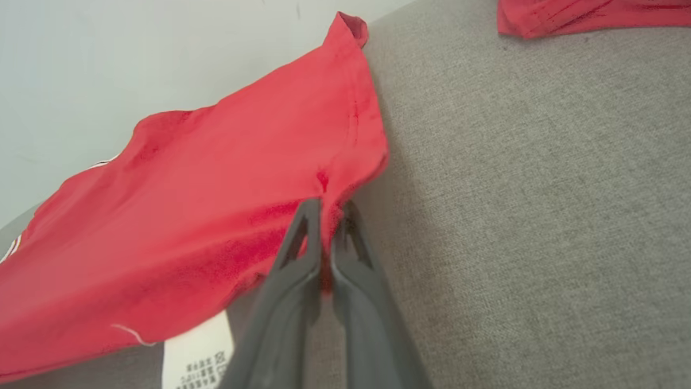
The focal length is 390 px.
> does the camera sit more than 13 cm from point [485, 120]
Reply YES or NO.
YES.
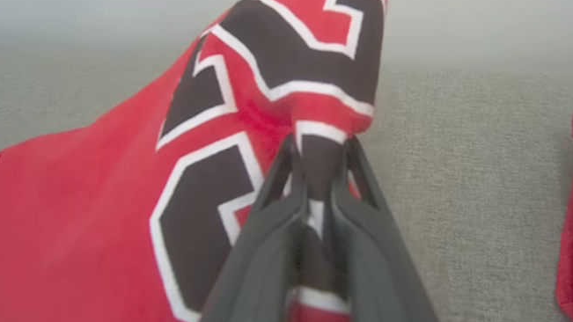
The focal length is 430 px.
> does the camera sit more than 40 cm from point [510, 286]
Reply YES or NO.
NO.
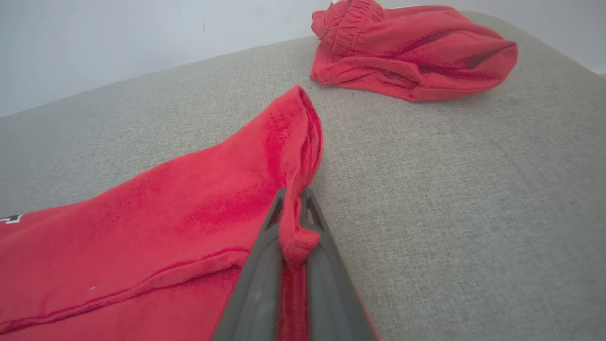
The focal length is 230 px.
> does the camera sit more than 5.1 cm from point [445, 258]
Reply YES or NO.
YES.
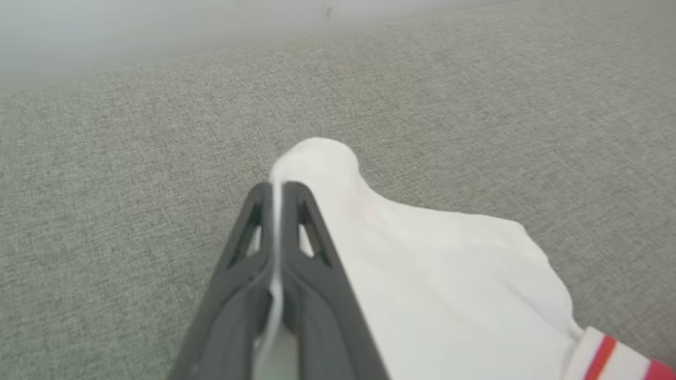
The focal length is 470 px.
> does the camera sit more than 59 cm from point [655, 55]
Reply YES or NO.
NO.
